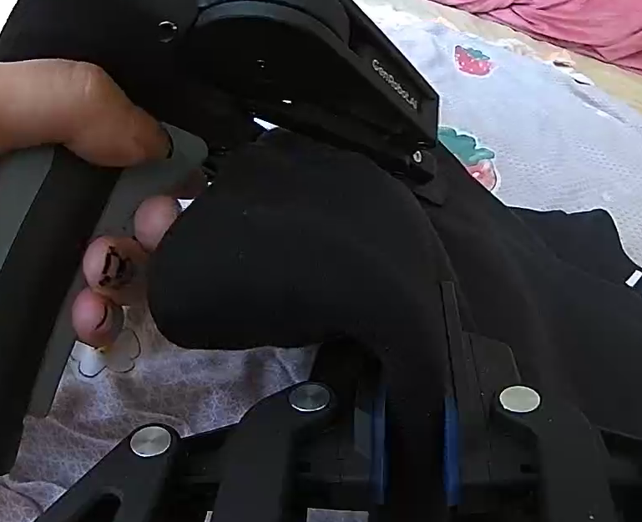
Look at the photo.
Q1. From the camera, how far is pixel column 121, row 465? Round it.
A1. 7 cm

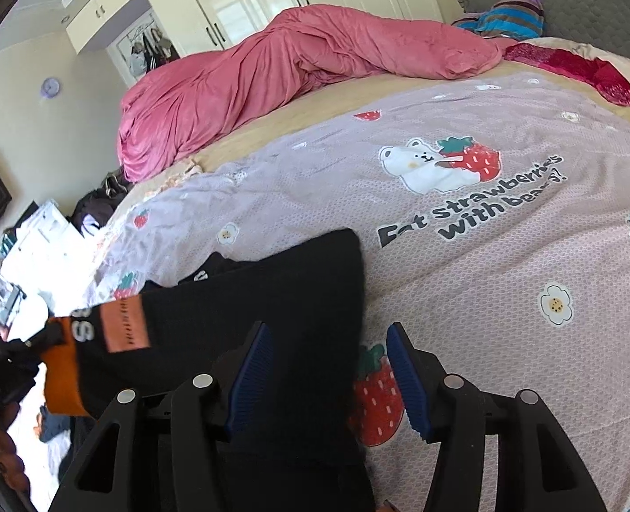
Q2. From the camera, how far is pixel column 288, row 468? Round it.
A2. 14 cm

